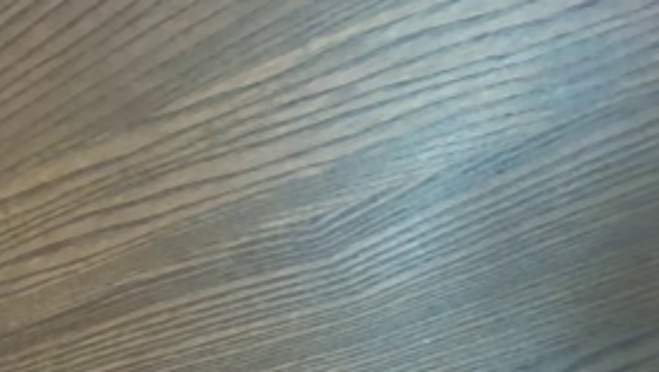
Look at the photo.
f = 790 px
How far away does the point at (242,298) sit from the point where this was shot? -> The point at (242,298) is at a depth of 14.5 inches.
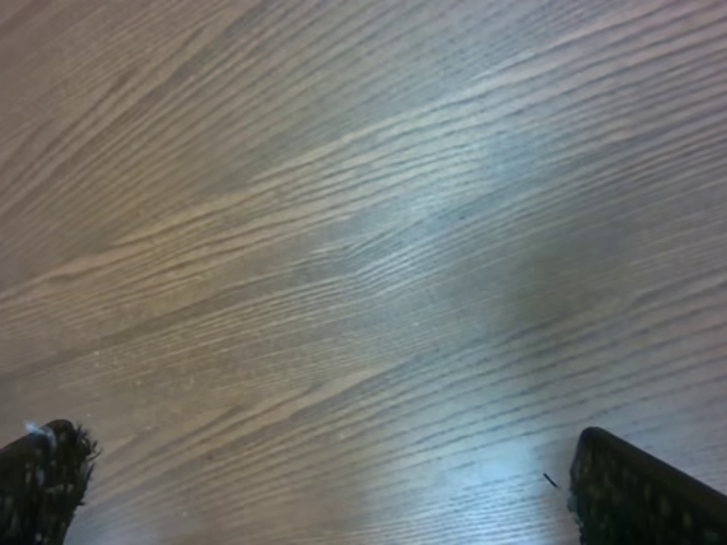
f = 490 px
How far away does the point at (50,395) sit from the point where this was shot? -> The point at (50,395) is at a depth of 17.6 inches.
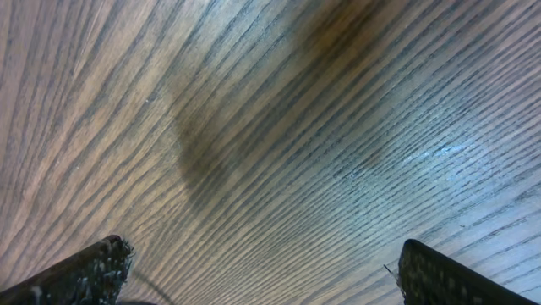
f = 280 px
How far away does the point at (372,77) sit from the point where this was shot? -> The point at (372,77) is at a depth of 3.9 inches.
